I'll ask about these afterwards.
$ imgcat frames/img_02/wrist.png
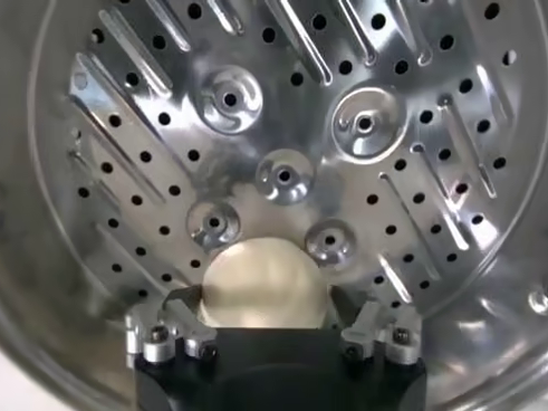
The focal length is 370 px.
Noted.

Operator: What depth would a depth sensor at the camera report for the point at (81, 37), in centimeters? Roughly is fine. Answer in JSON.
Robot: {"estimate_cm": 17}
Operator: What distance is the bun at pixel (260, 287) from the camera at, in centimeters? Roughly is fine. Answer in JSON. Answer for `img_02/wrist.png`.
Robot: {"estimate_cm": 22}
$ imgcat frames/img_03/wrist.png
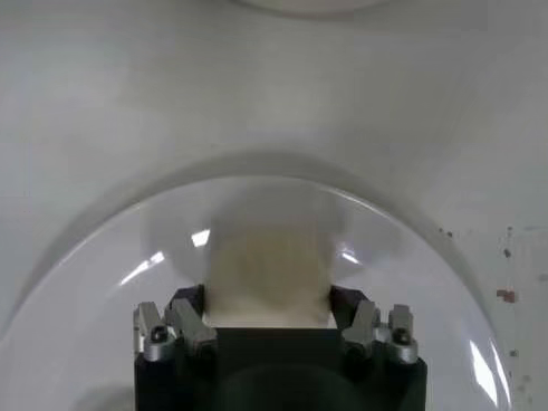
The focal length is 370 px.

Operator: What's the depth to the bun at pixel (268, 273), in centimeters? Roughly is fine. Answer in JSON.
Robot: {"estimate_cm": 22}
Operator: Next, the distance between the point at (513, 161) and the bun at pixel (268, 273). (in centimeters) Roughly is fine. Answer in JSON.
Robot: {"estimate_cm": 20}
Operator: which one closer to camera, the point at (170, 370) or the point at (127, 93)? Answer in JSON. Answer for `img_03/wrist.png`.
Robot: {"estimate": "point at (170, 370)"}
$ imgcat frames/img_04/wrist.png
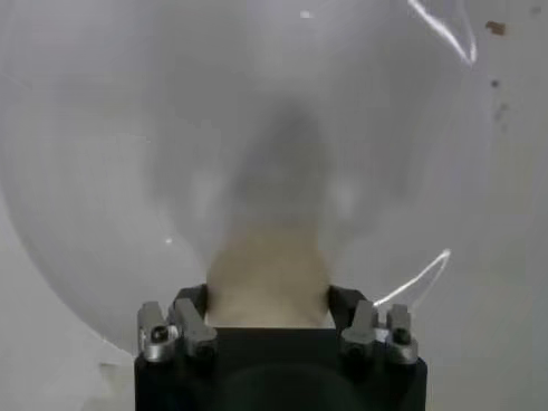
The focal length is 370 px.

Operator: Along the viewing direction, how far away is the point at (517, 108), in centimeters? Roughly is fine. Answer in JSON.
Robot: {"estimate_cm": 28}
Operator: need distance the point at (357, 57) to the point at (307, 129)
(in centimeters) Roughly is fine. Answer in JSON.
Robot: {"estimate_cm": 6}
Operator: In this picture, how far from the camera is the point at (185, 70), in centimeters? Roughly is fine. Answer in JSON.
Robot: {"estimate_cm": 24}
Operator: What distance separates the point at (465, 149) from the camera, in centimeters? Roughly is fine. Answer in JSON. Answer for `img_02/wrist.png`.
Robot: {"estimate_cm": 21}
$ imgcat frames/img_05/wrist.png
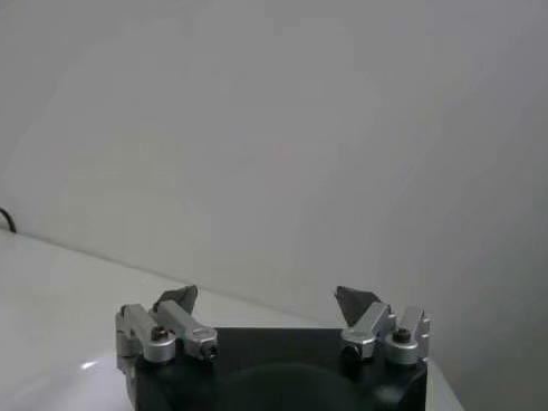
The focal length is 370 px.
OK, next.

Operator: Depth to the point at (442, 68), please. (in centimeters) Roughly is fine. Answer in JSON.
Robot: {"estimate_cm": 43}
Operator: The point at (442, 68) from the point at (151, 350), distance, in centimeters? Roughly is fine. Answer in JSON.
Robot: {"estimate_cm": 44}
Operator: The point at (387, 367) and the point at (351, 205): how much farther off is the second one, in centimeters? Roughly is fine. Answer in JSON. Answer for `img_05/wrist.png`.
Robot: {"estimate_cm": 33}
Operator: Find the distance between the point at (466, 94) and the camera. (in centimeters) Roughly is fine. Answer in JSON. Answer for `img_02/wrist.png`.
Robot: {"estimate_cm": 19}
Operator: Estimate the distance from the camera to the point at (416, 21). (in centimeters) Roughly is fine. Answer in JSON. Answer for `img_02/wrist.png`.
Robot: {"estimate_cm": 18}
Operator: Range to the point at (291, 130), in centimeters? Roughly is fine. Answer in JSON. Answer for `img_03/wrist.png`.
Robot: {"estimate_cm": 25}
